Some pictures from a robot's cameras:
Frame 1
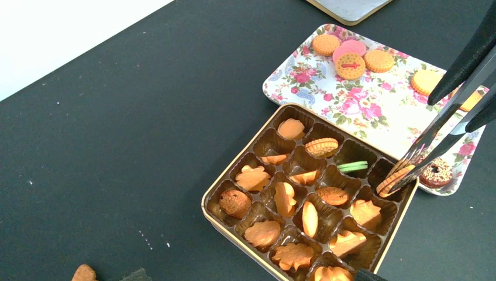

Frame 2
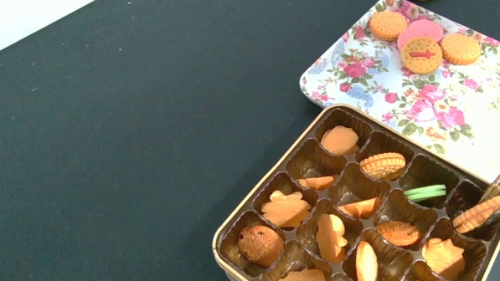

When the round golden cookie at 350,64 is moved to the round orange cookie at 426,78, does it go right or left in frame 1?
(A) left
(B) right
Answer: B
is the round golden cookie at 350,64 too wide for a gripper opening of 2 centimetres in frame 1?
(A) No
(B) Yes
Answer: B
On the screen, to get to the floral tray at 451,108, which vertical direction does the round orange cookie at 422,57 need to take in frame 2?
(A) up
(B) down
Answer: B
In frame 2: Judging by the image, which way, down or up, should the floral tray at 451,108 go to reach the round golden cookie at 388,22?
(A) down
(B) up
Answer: B
